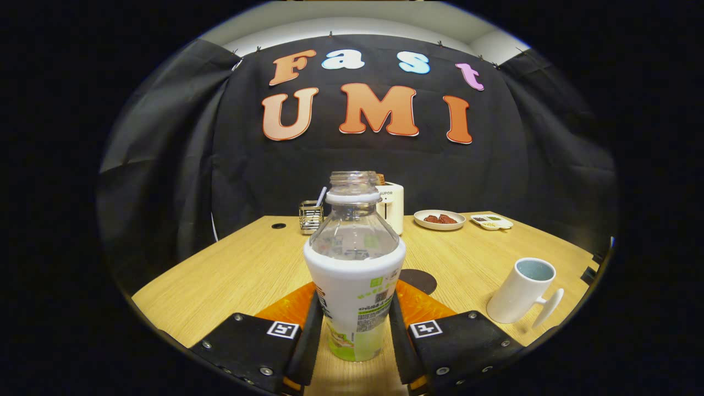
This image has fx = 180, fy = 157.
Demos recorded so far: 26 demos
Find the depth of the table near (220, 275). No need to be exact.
Depth: 0.25 m.
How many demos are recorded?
So far, 26 demos have been recorded.
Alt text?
A gripper holds an open plastic bottle in front of a black curtain with colourful letters.
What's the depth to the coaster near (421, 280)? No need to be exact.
0.27 m from the camera.
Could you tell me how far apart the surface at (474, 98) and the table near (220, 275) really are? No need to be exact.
I'd say 1.34 m.
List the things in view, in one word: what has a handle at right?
Mug
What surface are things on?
They are on a light wooden table.
